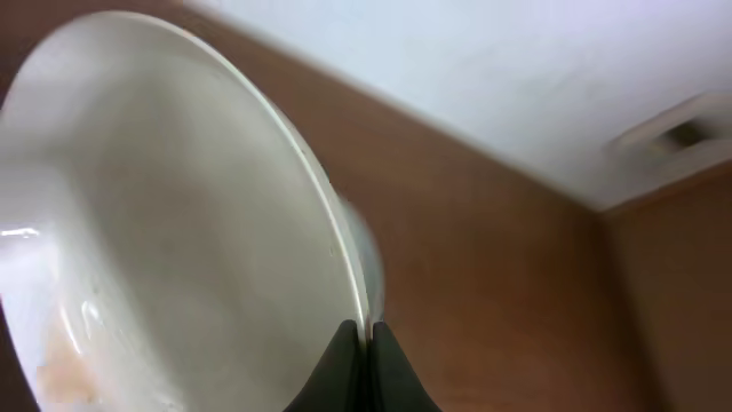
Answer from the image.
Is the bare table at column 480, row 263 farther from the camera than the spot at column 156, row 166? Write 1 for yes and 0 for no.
1

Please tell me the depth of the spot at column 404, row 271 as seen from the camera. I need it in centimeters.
44.3cm

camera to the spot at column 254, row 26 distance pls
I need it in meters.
0.463m

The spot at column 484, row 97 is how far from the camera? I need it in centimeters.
56.0cm

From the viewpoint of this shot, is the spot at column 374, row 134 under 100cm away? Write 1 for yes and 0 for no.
1

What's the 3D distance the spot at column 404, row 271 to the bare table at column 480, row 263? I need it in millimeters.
146mm

